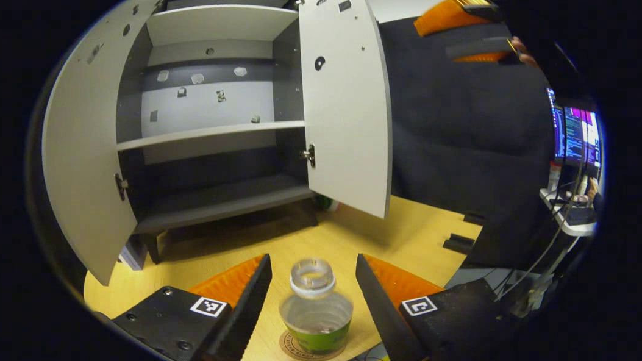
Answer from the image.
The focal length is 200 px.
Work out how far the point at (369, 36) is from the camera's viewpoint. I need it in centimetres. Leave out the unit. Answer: 23.2
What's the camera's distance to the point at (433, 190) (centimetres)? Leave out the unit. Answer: 122.2
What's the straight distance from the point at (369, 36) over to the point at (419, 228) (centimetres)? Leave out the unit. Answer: 55.4
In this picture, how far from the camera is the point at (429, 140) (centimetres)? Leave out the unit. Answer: 107.4
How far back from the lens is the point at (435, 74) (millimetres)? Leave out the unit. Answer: 919
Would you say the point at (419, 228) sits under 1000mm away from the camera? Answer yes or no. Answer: yes
